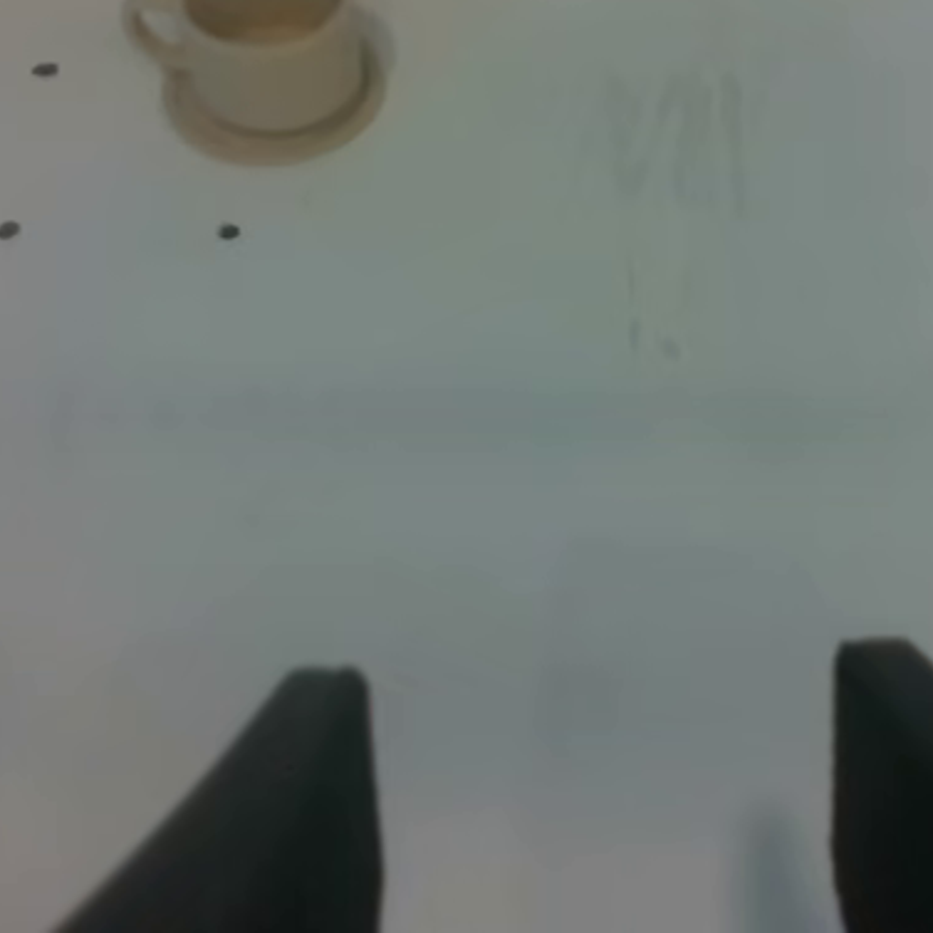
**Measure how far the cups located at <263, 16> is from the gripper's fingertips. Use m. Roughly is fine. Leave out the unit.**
0.45

